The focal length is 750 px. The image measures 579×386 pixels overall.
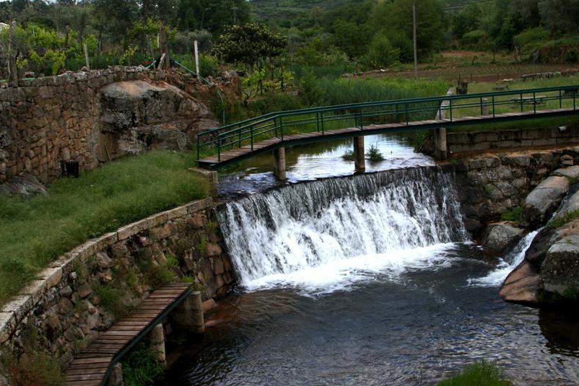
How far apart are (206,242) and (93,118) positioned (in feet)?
17.9

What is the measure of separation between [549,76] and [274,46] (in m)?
13.5

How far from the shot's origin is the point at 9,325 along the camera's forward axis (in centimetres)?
1049

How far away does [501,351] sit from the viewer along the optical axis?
45.2 feet

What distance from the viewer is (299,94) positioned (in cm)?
3376

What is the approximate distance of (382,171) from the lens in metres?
21.6

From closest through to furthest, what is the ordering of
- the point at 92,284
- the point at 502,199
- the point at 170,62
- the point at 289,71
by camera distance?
the point at 92,284 < the point at 502,199 < the point at 170,62 < the point at 289,71

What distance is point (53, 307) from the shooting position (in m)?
12.2

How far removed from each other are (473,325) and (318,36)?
65.3m

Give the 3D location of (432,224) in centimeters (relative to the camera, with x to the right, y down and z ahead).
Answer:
(416, 92, 2159)

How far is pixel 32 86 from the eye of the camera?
17.2 metres

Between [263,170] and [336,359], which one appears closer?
[336,359]

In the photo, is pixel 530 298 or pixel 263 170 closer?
pixel 530 298

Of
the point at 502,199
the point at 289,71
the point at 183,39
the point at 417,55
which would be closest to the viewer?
the point at 502,199

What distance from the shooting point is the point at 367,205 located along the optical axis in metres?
21.1

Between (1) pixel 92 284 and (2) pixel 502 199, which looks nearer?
(1) pixel 92 284

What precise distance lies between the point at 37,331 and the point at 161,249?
5.02 metres

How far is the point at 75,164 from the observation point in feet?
61.0

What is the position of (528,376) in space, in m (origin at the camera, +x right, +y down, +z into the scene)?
(4.11, 3.15, 12.72)

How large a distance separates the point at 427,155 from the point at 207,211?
367 inches

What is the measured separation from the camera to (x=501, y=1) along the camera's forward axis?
230ft

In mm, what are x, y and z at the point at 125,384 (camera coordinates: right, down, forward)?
(-2774, 3261, 12828)

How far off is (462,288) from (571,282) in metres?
2.45
